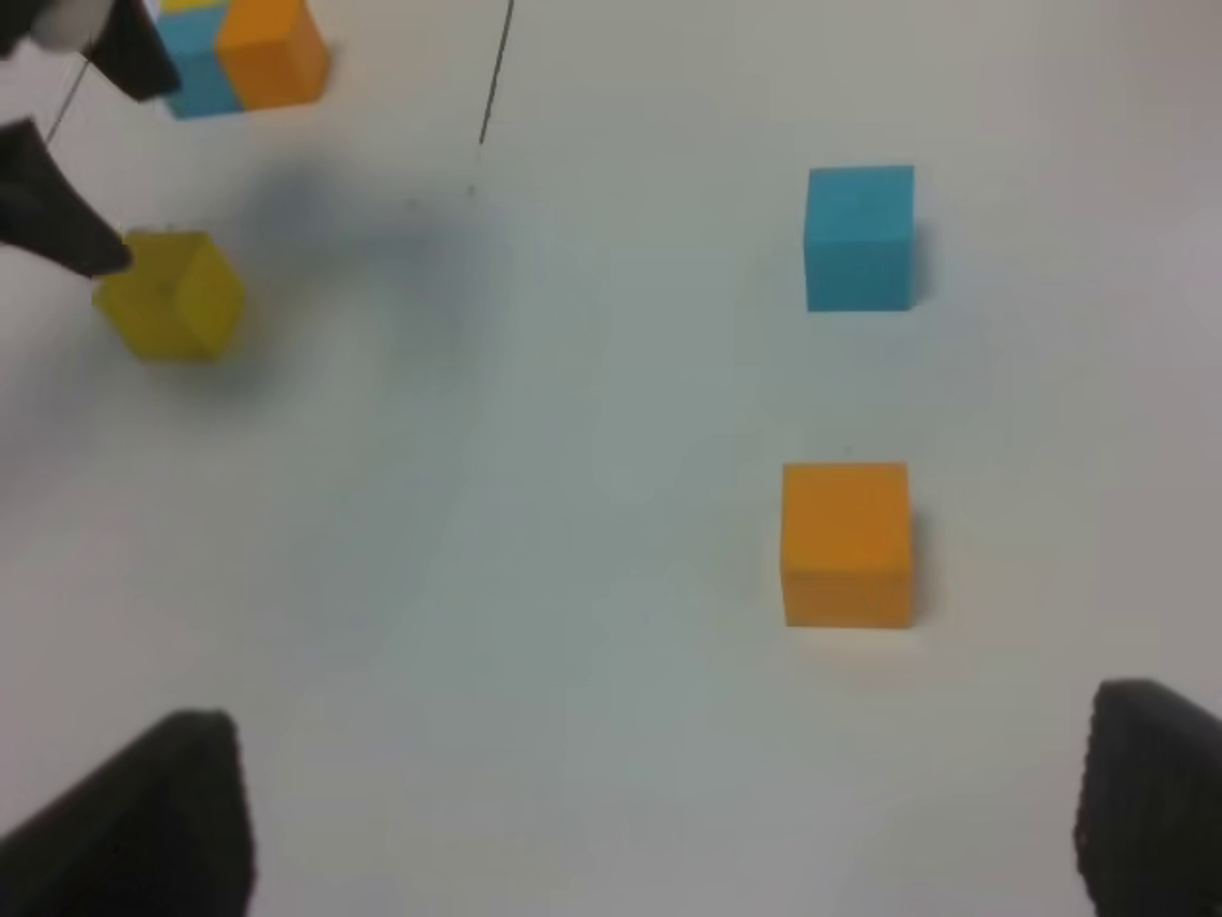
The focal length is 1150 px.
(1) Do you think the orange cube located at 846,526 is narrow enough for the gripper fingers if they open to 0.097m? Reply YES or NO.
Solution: YES.
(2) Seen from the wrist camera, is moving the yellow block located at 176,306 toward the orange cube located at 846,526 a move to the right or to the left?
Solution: Right.
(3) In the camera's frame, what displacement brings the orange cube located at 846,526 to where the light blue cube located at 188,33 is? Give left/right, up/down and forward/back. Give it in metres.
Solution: 0.293m left, 0.244m up and 0.241m forward.
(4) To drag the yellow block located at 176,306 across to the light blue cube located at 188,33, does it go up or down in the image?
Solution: Up.
